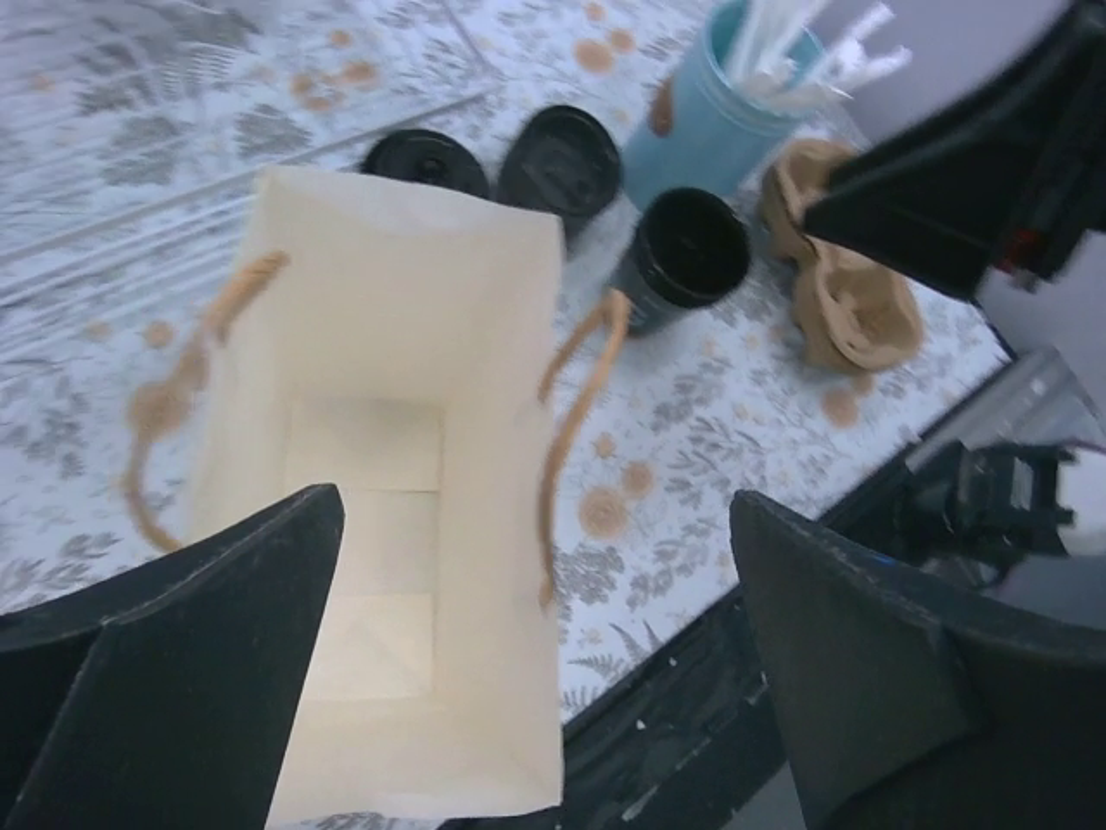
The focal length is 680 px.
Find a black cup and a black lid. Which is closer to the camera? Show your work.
Black cup: pixel (685, 260), depth ≈ 53.8 cm
Black lid: pixel (424, 156), depth ≈ 44.3 cm
Depths: 44.3 < 53.8
Answer: black lid
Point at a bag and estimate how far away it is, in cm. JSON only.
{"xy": [370, 353], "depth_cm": 40.4}
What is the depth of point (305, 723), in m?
0.423
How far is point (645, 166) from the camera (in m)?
0.581
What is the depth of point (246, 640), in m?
0.101
